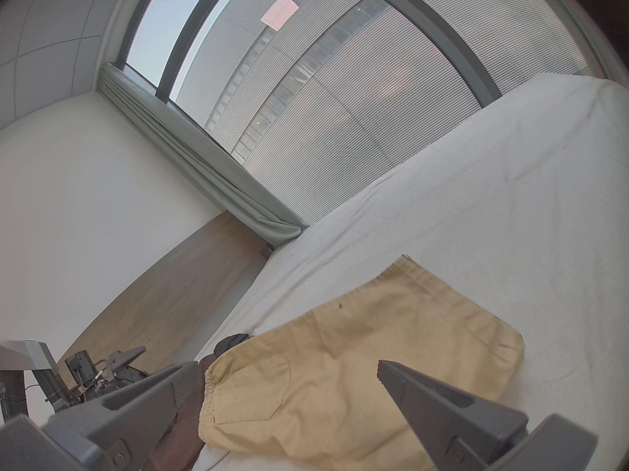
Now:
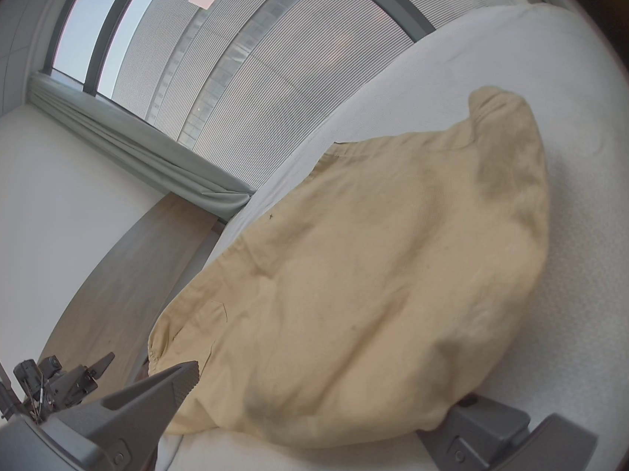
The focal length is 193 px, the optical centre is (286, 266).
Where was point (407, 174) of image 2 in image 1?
[446, 343]
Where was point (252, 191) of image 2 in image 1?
[304, 225]
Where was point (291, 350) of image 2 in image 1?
[355, 429]
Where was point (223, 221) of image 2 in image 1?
[272, 246]
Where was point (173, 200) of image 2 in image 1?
[228, 218]
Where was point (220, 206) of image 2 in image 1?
[272, 234]
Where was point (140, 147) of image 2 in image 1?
[206, 164]
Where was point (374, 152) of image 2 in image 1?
[432, 291]
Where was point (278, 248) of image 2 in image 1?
[343, 337]
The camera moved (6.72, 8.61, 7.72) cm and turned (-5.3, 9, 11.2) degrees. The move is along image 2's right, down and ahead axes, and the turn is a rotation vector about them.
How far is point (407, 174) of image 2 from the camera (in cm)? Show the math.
Match in image 1: (446, 343)
Lens distortion: too large to triangulate
Estimated depth ≈ 9.9 cm
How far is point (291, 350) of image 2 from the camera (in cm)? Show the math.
Match in image 1: (355, 429)
Lens distortion: too large to triangulate
Estimated depth ≈ 9.3 cm
